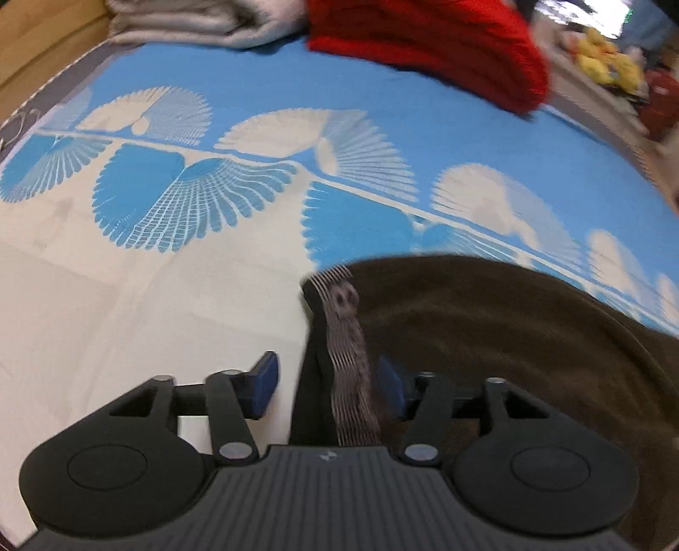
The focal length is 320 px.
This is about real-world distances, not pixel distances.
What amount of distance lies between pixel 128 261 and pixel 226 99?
0.886 ft

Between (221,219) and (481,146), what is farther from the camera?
(481,146)

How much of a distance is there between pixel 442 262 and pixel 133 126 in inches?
15.87

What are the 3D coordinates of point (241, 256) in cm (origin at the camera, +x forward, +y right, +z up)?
(26.2, -8.0, 1.7)

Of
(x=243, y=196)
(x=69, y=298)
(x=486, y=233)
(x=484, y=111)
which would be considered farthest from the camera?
(x=484, y=111)

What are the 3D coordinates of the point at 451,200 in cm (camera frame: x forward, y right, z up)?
(36.3, 14.1, 9.3)

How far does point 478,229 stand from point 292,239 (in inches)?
8.72

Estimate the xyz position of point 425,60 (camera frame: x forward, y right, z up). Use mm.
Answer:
(527, 185, 447)

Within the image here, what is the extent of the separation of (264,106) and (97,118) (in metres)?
0.25

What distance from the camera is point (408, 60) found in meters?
0.53

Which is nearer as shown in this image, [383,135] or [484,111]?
[383,135]

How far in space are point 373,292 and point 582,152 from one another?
0.83 meters

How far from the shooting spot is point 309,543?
0.04m

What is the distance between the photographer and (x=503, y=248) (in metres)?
0.34

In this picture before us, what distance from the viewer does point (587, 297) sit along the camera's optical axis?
312 mm

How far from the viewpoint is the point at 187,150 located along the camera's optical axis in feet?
1.01

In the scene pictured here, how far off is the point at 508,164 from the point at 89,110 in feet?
2.19

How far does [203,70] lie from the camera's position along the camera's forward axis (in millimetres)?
403

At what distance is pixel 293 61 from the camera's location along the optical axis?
46.8 cm

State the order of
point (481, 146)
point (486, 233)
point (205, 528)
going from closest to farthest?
point (205, 528) < point (486, 233) < point (481, 146)

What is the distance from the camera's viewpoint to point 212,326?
226 millimetres

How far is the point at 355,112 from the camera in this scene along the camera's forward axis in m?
0.41

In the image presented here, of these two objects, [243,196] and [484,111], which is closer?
[243,196]
